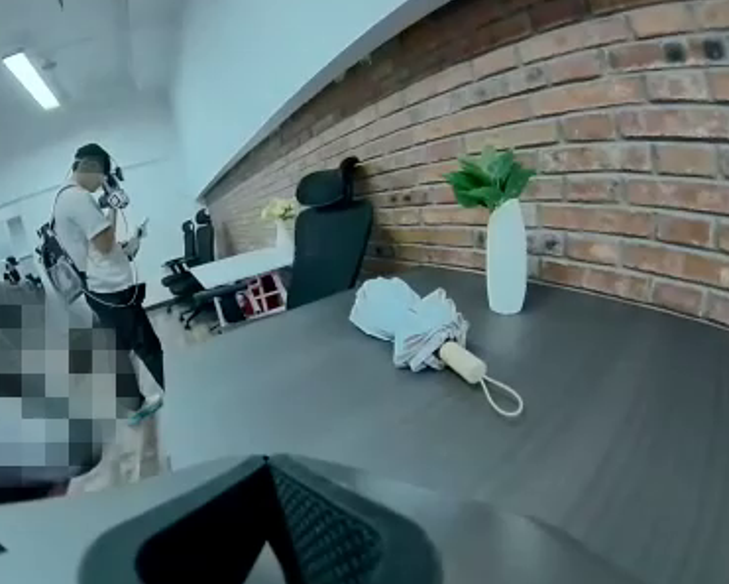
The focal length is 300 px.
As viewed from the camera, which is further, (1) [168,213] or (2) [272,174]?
(1) [168,213]

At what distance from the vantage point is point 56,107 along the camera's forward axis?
79.11 inches

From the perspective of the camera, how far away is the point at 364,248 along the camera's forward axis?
96.4 centimetres

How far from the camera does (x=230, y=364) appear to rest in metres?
0.494

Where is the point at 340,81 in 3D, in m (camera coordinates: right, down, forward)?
(-0.045, -0.789, 1.014)

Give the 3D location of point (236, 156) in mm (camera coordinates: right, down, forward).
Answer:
(-856, -992, 1890)

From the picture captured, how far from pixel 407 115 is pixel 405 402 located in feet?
2.728

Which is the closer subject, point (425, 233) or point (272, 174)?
point (425, 233)

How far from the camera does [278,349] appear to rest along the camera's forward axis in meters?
0.540

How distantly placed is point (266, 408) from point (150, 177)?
4.297m

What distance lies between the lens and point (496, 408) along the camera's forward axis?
1.135 ft

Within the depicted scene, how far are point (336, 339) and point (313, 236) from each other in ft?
2.497

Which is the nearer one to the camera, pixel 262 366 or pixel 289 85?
pixel 262 366

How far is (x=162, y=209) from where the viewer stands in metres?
3.388

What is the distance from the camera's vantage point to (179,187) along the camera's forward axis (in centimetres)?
348.9

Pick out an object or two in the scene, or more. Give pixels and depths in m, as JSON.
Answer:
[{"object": "umbrella", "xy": [415, 319], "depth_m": 0.455}]

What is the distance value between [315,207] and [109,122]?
3.854m

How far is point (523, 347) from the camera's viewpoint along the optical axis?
469mm
